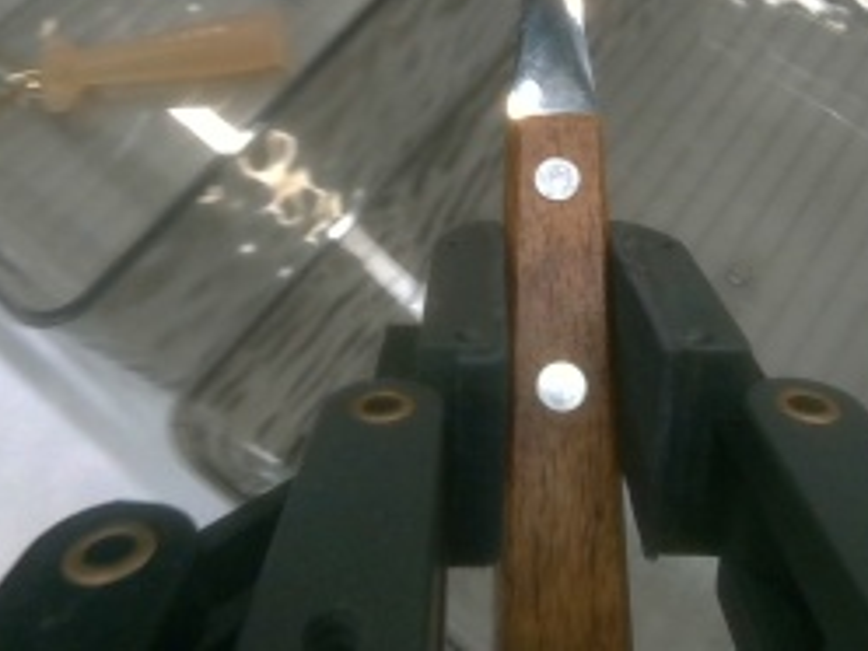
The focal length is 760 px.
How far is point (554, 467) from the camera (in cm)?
7.8
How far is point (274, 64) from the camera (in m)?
0.26
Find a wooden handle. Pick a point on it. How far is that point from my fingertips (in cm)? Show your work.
Where the fingertips would meet: at (545, 275), depth ≈ 11.2 cm
Wooden handle: at (232, 47), depth ≈ 24.9 cm
Forward = object depth - fingertip depth = 24.9 - 11.2 = 13.7 cm
Right of the fingertips ≈ -9.2 cm
Down from the fingertips ≈ -6.7 cm
Distance = √(forward² + right² + down²) = √(13.7² + (-9.2)² + (-6.7)²) = 17.8 cm
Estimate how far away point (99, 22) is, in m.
0.27
